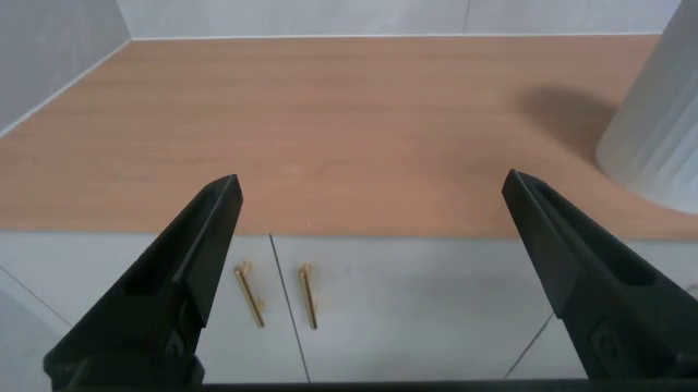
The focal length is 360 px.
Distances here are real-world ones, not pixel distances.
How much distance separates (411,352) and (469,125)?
45.3 cm

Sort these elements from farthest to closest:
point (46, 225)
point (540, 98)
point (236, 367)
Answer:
1. point (236, 367)
2. point (540, 98)
3. point (46, 225)

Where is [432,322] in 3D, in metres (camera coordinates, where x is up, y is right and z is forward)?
(-0.206, 0.142, 0.598)

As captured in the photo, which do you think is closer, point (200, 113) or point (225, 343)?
point (200, 113)

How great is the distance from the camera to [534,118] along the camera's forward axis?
563 mm

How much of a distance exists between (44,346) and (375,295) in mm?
588

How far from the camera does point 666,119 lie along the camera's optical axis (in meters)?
0.369

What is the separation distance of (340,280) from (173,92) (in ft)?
1.504

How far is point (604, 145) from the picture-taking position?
1.480 feet

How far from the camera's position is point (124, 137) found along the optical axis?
0.535 m

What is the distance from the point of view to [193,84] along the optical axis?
2.171 ft

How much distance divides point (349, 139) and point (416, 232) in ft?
0.619

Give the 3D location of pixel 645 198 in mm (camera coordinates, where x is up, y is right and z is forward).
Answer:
(3, 356, 420)

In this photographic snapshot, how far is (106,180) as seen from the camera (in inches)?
18.29

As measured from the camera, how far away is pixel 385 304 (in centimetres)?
54.9

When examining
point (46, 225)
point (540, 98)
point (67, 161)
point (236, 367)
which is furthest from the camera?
point (236, 367)

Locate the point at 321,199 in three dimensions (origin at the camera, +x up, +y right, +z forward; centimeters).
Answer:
(0.1, -3.2, 42.7)

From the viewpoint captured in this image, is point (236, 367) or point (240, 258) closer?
point (240, 258)

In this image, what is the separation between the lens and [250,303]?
491 mm

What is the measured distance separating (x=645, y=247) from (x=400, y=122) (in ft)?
1.168

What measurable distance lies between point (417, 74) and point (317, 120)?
0.816 ft

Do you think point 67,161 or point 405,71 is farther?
point 405,71

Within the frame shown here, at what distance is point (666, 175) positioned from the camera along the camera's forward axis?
39.2 centimetres
